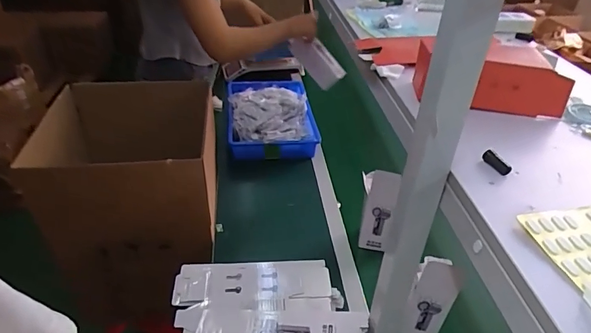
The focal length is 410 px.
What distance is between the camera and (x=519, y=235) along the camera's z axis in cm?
42.5

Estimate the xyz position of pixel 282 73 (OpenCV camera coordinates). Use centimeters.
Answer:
(-5.6, -39.0, 172.6)

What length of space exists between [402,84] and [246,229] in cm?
86.1

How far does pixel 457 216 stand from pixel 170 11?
2.999ft

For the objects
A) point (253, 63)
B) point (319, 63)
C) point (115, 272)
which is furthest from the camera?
point (253, 63)

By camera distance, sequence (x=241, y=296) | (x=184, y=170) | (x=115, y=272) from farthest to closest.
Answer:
1. (x=115, y=272)
2. (x=184, y=170)
3. (x=241, y=296)

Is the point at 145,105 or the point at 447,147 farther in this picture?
the point at 145,105

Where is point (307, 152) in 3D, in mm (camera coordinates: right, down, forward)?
(37, -43, 1281)

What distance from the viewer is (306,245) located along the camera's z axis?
1.393m

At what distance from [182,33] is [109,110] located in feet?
0.957

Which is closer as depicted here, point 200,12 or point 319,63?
point 200,12

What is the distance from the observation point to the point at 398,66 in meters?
0.749

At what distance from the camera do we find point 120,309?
101.3cm

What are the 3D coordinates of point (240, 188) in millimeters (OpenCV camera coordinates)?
(-184, 73, 1373)

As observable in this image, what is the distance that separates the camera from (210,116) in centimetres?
126.8

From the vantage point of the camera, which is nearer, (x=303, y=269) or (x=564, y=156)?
(x=564, y=156)

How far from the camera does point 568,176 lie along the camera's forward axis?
50.3 cm

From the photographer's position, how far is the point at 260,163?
1320mm

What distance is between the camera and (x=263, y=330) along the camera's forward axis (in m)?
0.715

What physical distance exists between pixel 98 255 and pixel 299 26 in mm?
860

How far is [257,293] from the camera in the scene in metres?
0.800

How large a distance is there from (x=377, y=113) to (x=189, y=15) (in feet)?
2.076

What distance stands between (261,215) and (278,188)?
11.9cm
